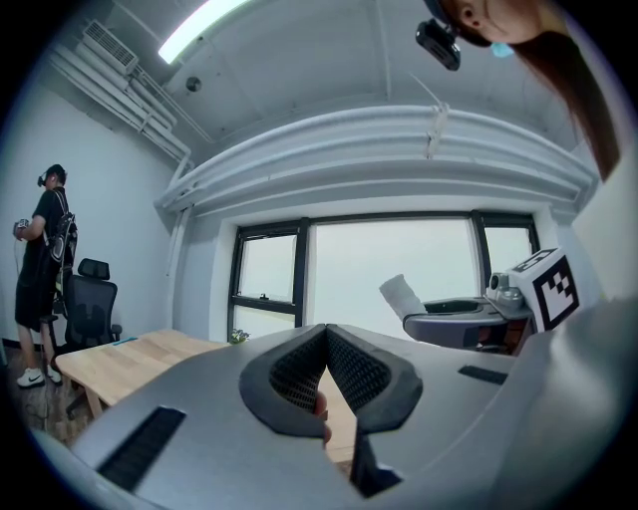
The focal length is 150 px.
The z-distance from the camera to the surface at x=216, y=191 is 1296 mm.
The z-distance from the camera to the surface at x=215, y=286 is 1462 mm.
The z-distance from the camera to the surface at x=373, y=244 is 1327 mm.
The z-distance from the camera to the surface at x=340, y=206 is 1243 mm.
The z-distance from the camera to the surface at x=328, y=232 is 1490 mm.
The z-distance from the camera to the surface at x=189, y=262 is 1658 mm.
